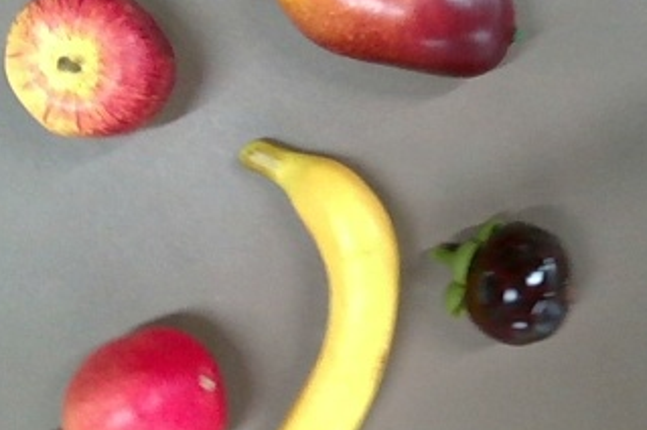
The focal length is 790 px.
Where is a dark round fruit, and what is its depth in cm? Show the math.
Position in the image: (520, 274)
Edges: (517, 222), (517, 343)
Size in pixels = 343 - 222 = 121 px
Real size ≈ 6.0 cm
Distance = focal length * real size / size in pixels = 790 * 6.0 / 121 = 39.2 cm
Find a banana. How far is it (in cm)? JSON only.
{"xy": [343, 216], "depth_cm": 38.4}
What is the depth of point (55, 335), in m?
0.426
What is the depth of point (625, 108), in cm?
41.2
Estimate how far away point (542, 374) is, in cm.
43.9
